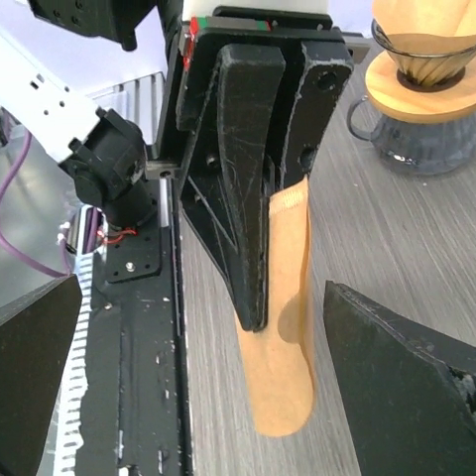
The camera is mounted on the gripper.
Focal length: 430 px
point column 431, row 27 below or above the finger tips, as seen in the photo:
Above.
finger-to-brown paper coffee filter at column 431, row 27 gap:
0.349 m.
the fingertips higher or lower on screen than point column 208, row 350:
Higher.
